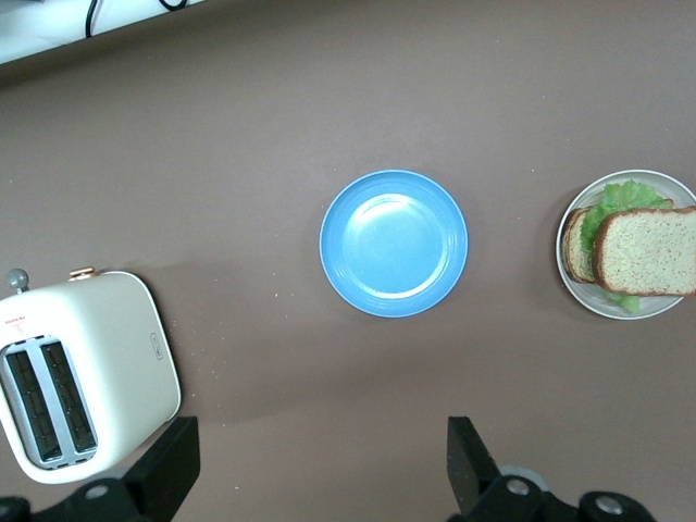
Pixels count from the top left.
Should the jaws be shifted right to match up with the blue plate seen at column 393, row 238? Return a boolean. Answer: true
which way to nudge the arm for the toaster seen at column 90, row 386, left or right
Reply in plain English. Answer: With the gripper as reference, the toaster seen at column 90, row 386 sits to the left.
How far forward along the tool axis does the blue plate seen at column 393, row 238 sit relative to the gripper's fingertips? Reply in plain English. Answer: Along where the gripper points, the separation between its tips and the blue plate seen at column 393, row 238 is 42.8 cm.
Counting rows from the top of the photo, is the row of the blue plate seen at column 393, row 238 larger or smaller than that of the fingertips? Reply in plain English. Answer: The row number is smaller for the blue plate seen at column 393, row 238.
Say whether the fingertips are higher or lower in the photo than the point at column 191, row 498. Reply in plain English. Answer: In the photo, the fingertips appear higher than the point at column 191, row 498.
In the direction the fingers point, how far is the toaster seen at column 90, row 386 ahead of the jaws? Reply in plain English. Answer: Looking down the gripper's axis, the fingertips are behind the toaster seen at column 90, row 386 by 28.8 cm.
